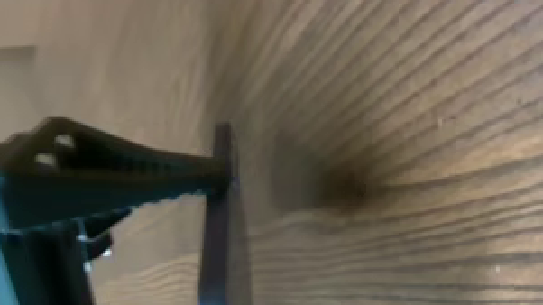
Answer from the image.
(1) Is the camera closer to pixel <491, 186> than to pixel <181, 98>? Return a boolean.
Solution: true
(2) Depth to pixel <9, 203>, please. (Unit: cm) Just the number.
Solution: 18.4
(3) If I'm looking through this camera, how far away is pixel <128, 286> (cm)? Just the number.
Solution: 66.6
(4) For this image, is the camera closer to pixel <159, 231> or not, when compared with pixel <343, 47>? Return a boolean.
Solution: false
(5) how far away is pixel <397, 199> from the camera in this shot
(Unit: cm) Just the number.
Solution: 24.2
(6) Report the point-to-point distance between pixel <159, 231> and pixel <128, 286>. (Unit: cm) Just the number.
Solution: 17.4
